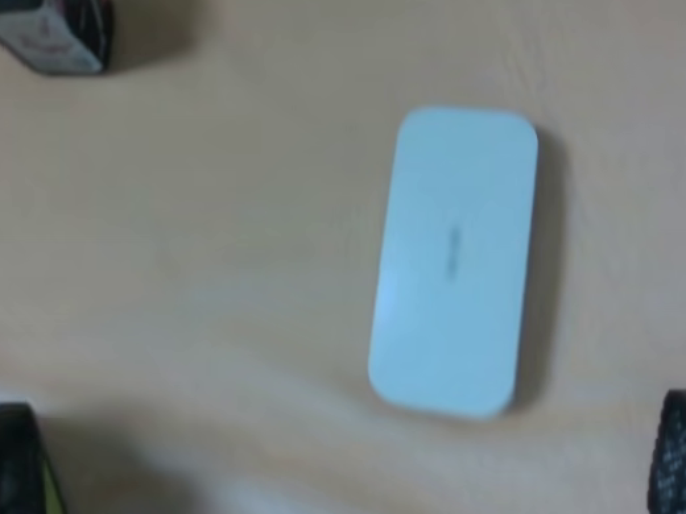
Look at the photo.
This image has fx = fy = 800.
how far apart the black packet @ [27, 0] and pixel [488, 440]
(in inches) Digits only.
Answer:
10.9
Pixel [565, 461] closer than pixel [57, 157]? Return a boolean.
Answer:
True
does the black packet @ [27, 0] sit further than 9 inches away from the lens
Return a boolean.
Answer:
True
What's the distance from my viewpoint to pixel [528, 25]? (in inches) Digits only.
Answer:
15.4
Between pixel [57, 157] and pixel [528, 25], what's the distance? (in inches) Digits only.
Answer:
9.5
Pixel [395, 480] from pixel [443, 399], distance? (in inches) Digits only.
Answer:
1.9
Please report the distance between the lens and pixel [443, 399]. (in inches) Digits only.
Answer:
13.3
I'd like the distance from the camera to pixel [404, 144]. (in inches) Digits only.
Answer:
14.1
